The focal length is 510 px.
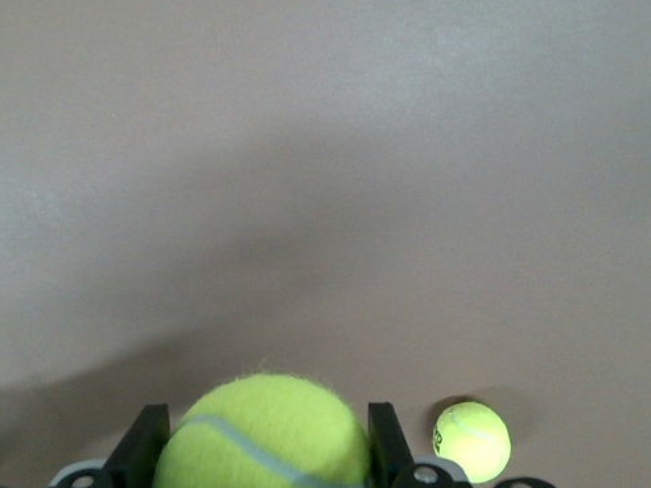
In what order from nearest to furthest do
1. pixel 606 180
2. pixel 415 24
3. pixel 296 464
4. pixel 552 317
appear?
pixel 296 464 < pixel 415 24 < pixel 606 180 < pixel 552 317

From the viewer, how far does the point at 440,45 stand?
16.43 inches

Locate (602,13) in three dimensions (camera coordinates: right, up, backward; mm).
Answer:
(218, 182, -407)

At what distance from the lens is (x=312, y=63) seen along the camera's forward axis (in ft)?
1.392

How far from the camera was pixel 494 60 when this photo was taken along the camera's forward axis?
16.49 inches

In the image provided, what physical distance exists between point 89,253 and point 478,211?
360mm

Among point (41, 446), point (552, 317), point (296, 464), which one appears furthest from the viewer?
point (41, 446)

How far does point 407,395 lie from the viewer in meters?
0.498

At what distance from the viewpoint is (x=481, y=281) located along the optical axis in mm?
467

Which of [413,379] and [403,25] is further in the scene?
[413,379]

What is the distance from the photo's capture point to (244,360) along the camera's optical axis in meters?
0.496

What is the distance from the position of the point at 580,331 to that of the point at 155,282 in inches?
15.61

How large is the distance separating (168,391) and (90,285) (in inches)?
5.14

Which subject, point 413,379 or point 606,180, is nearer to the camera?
point 606,180

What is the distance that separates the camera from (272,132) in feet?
1.443

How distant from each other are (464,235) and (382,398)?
17.8 cm

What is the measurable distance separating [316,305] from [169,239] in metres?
0.149

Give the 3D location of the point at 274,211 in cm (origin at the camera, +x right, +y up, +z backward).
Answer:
(-4.7, 2.9, -45.7)

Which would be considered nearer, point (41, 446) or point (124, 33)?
point (124, 33)

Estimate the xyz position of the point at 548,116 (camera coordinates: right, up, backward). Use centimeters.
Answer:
(18.4, 10.6, -42.9)

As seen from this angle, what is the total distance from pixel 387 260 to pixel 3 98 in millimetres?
375

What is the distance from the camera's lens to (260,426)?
0.130 metres

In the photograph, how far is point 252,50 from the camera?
423 millimetres
